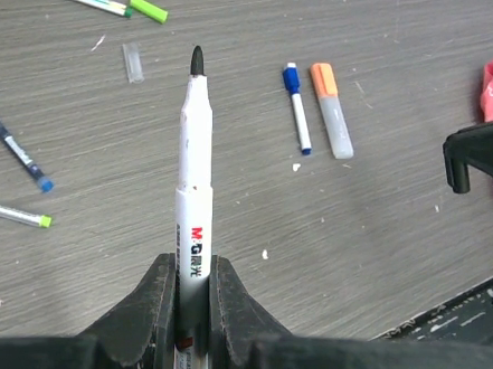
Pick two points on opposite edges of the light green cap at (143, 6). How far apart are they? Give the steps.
Actual size ≈ 4.3 cm
Endpoints: (130, 0), (167, 18)
Size in the image = √((167 - 130)² + (18 - 0)²) = 41 px
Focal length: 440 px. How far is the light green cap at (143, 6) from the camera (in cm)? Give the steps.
Depth = focal length · actual size / size in the image = 440 · 4.3 / 41 = 46.1 cm
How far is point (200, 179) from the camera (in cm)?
11.3
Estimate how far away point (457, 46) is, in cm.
61.4
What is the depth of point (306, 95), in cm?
50.2
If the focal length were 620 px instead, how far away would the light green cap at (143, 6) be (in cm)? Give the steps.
Depth = focal length · actual size / size in the image = 620 · 4.3 / 41 = 65.0 cm
